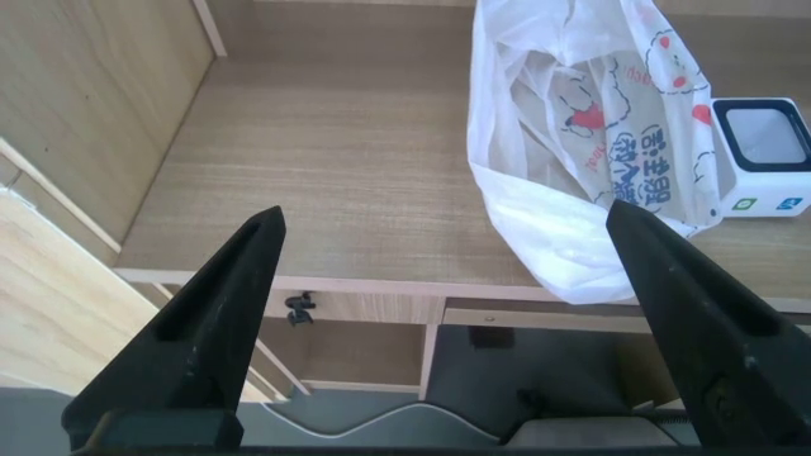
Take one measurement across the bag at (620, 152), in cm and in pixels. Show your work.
Real size ≈ 22.5 cm
Edge pixels: (468, 152), (715, 152)
Apparent size = 715 − 468 = 247 px
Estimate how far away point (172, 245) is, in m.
0.407
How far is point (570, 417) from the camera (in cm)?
99.6
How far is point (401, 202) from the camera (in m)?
0.441
